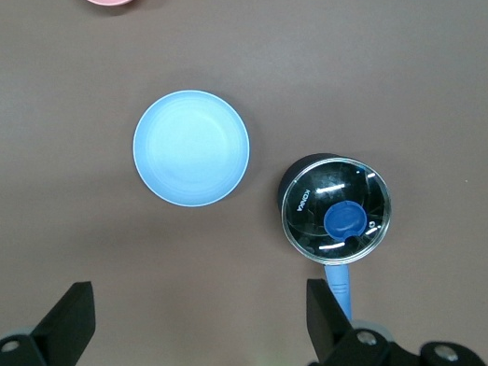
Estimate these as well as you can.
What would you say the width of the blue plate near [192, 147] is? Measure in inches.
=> Probably around 7.9 inches.
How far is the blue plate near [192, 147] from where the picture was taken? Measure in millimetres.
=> Its depth is about 639 millimetres.
